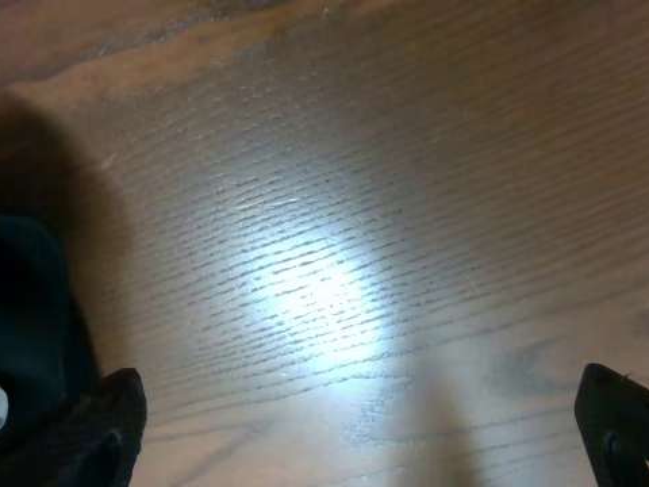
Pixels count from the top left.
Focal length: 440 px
The point at (66, 107) appears at a camera distance of 18.2 cm.
Measured from the camera, the point at (596, 372) is 8.6 cm away.
The depth of the point at (364, 34) is 16.6 cm.
From the lens, the point at (96, 37) is about 17.1 cm away.
